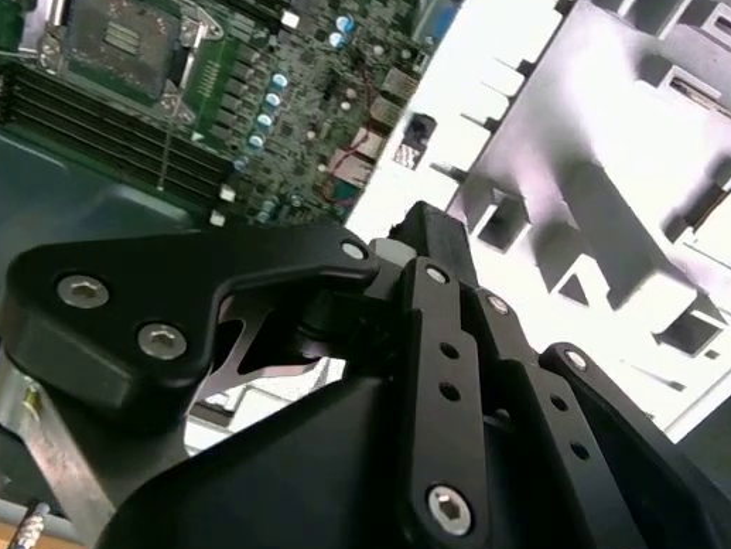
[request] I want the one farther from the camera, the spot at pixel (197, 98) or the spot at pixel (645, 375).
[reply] spot at pixel (645, 375)
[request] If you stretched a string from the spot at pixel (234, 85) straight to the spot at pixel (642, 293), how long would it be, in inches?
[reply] 9.8
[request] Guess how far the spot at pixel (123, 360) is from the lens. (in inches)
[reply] 2.8
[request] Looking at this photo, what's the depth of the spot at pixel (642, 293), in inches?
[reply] 9.7
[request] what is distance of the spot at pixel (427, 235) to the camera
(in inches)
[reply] 5.7
